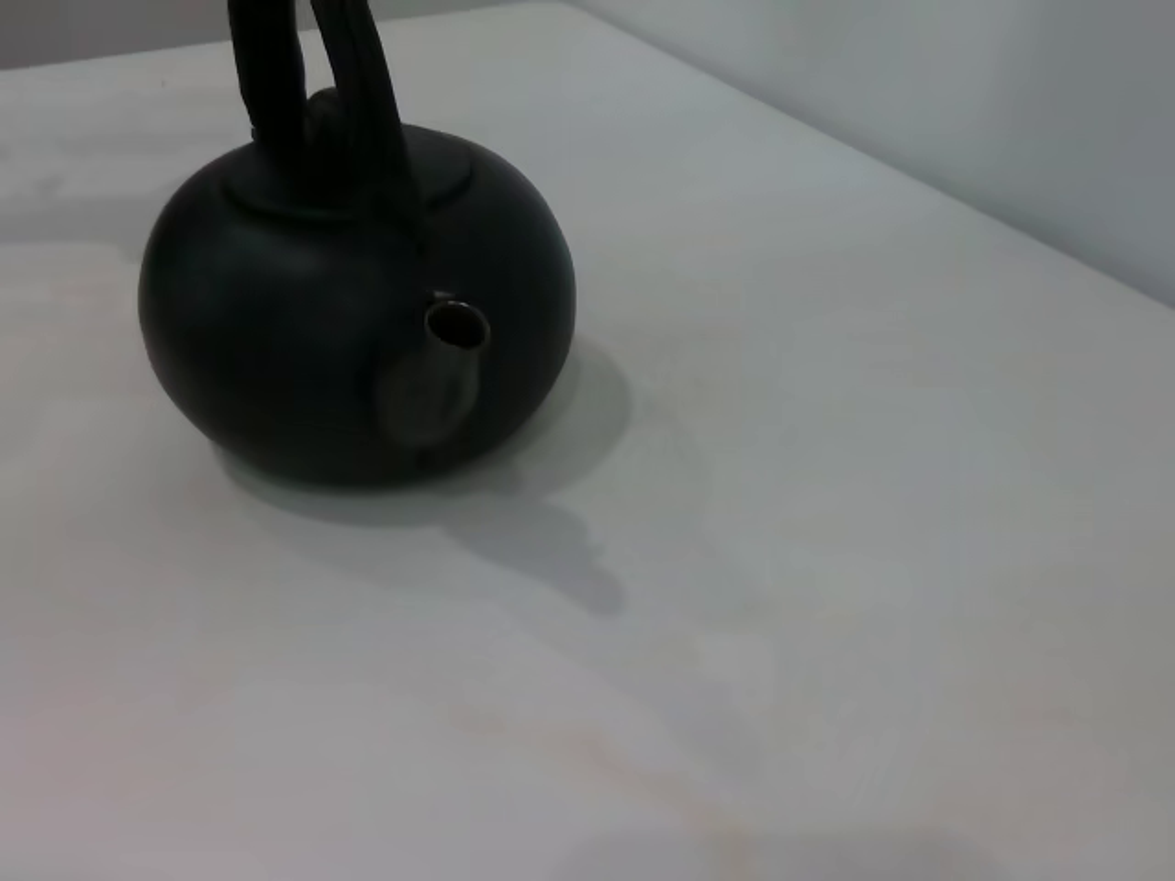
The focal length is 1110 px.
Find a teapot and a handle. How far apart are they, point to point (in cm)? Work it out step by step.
Teapot: at (276, 329), depth ≈ 30.0 cm
Handle: at (349, 92), depth ≈ 28.0 cm
Difference in the image plane ≈ 6.2 cm
Depth difference = 30.0 - 28.0 = 2.0 cm
Straight-line distance = √(difference in the image plane² + depth difference²) = √(6.2² + 2.0²) = 6.5 cm
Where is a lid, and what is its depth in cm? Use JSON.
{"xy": [349, 173], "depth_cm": 30.8}
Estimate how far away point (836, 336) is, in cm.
42.0
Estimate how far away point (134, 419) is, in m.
0.378
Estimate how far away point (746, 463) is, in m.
0.357
